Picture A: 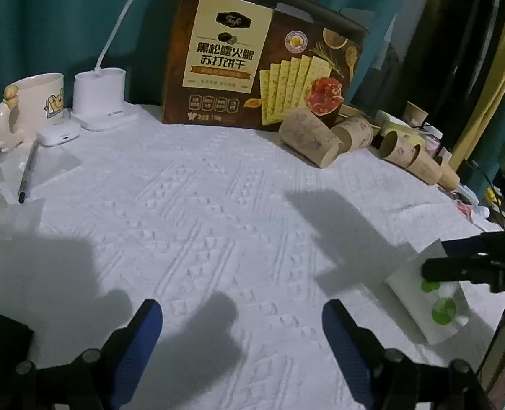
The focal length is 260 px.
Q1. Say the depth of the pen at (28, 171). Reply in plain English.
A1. 209 mm from the camera.

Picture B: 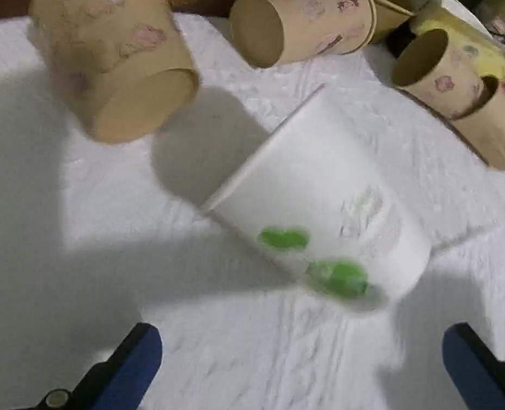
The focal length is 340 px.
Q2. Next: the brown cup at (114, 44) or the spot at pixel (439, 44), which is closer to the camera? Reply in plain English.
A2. The brown cup at (114, 44), it seems.

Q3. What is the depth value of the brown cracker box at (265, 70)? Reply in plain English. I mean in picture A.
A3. Somewhere near 377 mm.

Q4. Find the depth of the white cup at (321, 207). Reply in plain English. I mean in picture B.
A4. Around 120 mm.

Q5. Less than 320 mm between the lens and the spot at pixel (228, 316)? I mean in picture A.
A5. yes

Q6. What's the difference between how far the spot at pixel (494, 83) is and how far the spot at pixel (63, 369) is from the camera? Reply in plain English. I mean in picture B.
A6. Looks like 148 mm.

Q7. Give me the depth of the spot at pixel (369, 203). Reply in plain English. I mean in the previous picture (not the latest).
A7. Its depth is about 355 mm.

